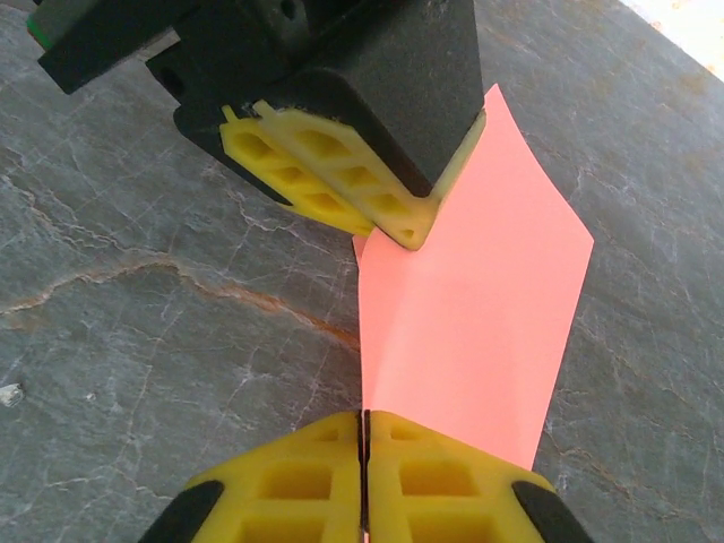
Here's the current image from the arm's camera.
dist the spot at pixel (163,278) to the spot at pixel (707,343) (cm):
25.6
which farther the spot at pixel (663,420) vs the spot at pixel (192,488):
spot at pixel (663,420)
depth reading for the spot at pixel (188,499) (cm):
6.0
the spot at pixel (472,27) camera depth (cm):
10.2
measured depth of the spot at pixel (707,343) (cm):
22.5
